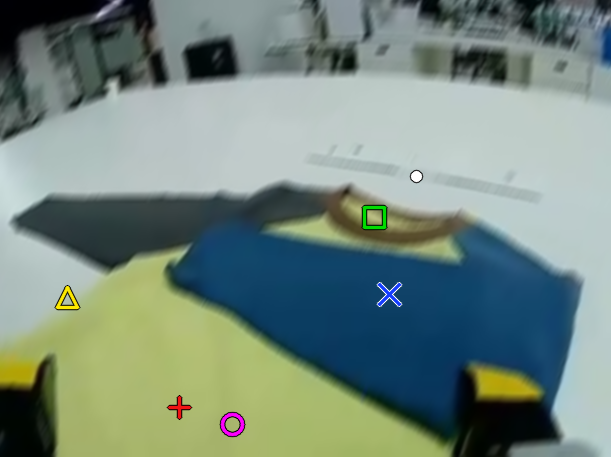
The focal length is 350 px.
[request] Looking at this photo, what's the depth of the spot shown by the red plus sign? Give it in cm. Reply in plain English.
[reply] It's roughly 16.9 cm from the lens.
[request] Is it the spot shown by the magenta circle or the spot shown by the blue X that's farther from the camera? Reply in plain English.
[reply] I think the spot shown by the blue X.
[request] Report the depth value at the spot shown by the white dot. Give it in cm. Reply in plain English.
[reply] Close to 38.1 cm.
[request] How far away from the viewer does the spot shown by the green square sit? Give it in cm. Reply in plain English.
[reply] 30.7 cm.
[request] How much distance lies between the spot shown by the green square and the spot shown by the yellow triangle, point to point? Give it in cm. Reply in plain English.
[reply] ~28.0 cm
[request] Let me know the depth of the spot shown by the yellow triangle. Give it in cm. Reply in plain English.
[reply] 25.3 cm, roughly.
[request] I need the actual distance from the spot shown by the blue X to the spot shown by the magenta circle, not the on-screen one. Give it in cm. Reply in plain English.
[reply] Around 12.7 cm, point to point.
